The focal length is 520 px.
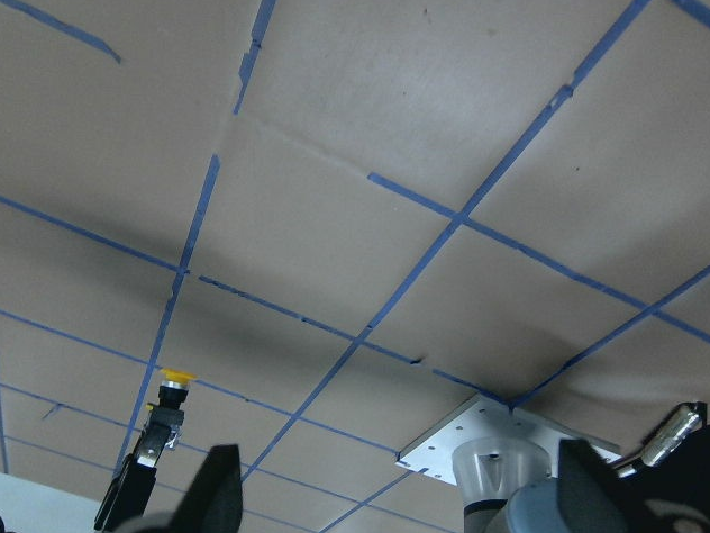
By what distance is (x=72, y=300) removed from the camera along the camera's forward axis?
27.83 inches

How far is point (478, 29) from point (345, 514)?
1.013 metres

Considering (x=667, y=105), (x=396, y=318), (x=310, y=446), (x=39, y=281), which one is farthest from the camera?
(x=310, y=446)

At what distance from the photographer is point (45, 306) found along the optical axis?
72.4cm

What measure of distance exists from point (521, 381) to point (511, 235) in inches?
10.28

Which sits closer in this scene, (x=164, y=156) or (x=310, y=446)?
(x=164, y=156)

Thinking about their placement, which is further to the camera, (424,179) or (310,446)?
(310,446)

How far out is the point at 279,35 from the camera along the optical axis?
41.9cm

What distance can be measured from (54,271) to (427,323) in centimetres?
47.7

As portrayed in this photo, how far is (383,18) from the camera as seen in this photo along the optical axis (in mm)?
400

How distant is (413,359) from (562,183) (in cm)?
31.6

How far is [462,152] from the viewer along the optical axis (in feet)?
1.545

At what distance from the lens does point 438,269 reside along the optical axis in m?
0.575

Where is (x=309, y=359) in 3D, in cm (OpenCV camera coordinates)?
(-6.3, 12.9, 73.0)

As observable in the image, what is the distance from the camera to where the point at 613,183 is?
1.549 feet

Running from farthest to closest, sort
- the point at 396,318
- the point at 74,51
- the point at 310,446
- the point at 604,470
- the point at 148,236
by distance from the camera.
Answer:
the point at 310,446 > the point at 396,318 > the point at 148,236 > the point at 74,51 > the point at 604,470

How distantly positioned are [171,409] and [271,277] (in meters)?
0.191

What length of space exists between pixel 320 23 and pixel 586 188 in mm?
277

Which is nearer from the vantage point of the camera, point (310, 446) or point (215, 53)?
point (215, 53)

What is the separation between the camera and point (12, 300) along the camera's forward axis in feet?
2.379

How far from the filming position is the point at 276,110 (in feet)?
1.530

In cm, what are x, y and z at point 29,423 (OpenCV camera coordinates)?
(-62.6, 30.2, 100.4)

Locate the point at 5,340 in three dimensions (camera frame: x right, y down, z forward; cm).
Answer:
(-53.7, 11.3, 80.1)
